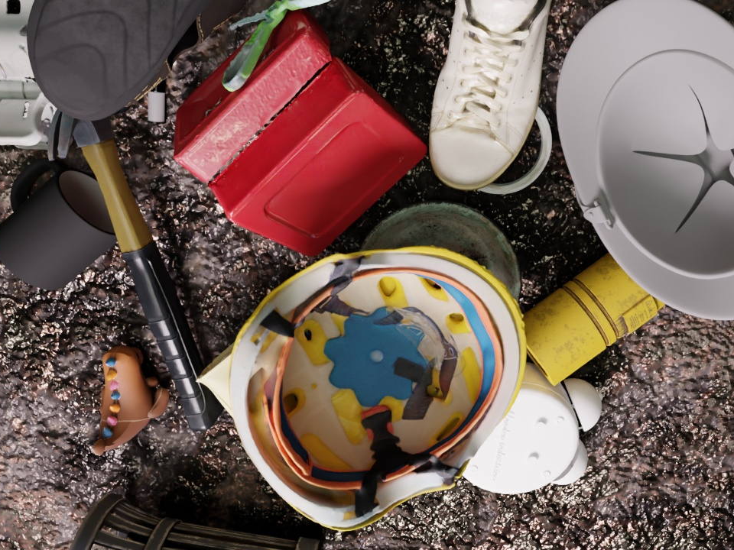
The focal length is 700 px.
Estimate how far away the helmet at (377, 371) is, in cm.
60.2
